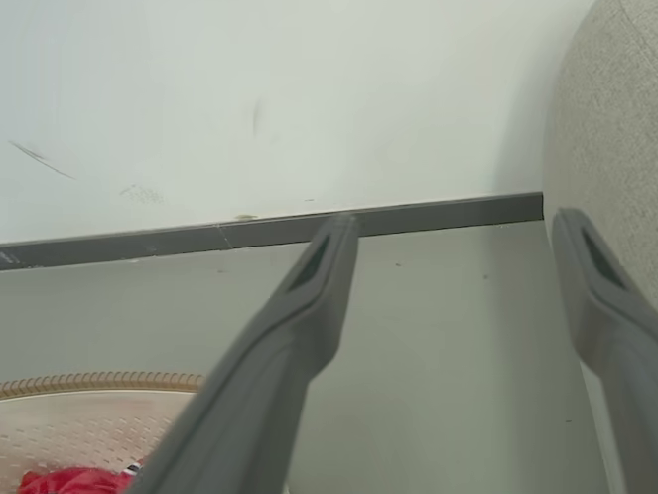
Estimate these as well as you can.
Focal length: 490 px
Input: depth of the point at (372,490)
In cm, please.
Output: 44.0cm
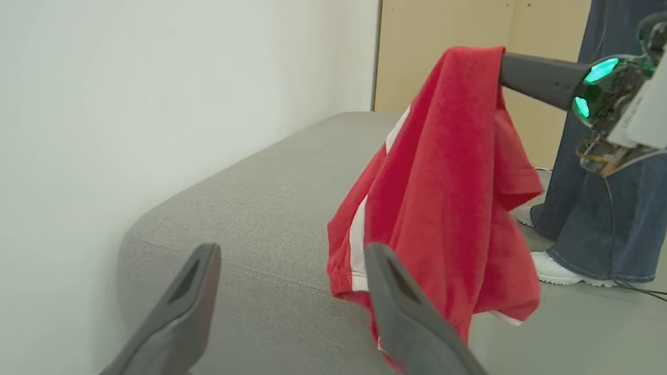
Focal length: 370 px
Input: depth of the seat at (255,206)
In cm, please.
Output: 54.5cm
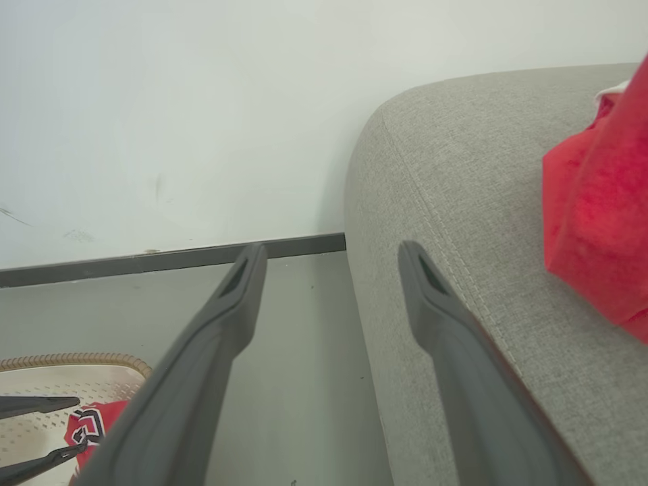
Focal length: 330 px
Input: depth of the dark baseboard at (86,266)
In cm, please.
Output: 60.3cm
